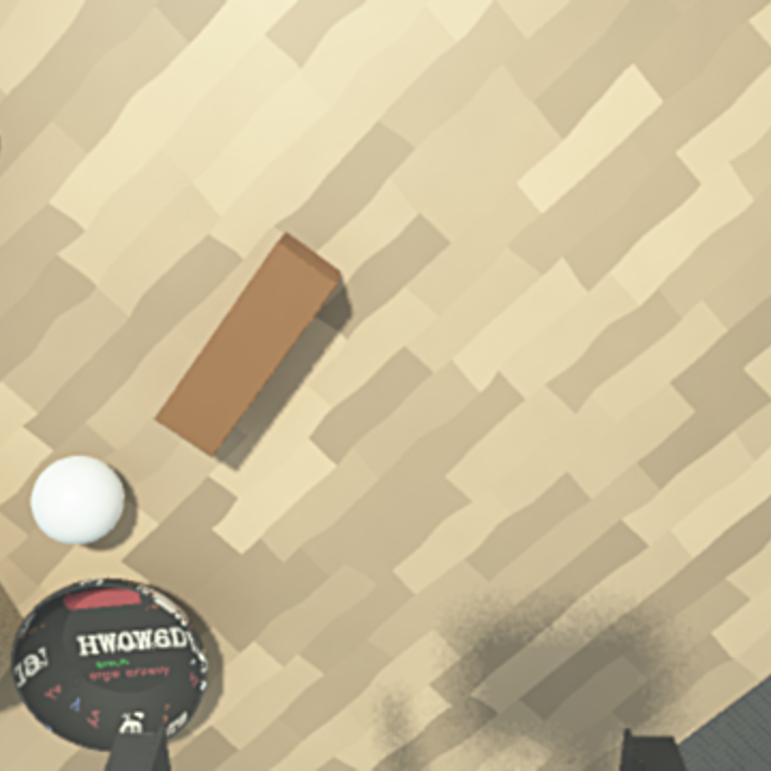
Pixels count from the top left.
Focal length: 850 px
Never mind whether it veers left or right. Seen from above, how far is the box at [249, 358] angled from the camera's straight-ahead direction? 39°
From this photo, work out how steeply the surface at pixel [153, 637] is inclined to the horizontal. 0°
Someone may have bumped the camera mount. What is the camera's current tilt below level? 74°
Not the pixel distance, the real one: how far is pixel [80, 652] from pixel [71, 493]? 104 mm
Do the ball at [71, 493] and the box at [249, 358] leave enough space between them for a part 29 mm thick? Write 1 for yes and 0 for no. 1
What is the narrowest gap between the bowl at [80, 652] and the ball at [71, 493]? 18 mm
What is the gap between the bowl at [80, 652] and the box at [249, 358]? 77 mm
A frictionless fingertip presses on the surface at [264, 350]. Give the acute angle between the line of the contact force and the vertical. 0°
